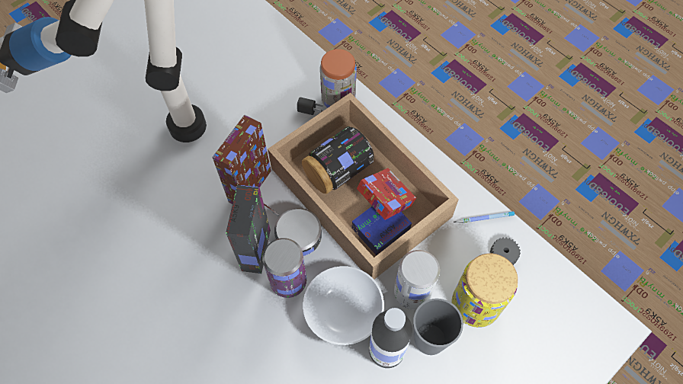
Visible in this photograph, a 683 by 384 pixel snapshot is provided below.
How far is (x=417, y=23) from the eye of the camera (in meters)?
2.482

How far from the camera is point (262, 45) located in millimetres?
1385

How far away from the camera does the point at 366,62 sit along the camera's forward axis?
94.28 inches

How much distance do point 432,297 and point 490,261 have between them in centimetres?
16.1

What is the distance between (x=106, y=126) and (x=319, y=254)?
517 millimetres

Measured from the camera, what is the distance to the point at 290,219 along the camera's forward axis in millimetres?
1157

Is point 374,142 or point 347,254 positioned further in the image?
point 374,142

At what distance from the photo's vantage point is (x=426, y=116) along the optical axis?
228.3cm

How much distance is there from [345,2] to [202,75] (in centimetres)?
132.5

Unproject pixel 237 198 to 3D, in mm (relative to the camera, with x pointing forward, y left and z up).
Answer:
(1020, 167, -10)

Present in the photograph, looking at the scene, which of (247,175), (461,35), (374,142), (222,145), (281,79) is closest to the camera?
(222,145)

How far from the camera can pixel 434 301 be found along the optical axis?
101.6 centimetres

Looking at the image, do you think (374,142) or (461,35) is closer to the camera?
(374,142)

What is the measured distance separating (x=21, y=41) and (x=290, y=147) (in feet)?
1.568

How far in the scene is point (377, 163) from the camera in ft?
4.087

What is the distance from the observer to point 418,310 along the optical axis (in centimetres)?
100.9

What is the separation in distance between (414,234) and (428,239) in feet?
0.281

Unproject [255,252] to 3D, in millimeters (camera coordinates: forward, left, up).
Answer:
(1064, 143, -101)

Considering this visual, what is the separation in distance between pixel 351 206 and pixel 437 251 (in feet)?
0.590

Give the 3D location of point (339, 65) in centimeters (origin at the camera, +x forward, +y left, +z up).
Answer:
(121.1, 0.4, 24.1)

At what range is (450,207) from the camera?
3.719 ft

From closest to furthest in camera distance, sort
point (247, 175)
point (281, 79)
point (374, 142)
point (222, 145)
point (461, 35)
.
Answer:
point (222, 145), point (247, 175), point (374, 142), point (281, 79), point (461, 35)
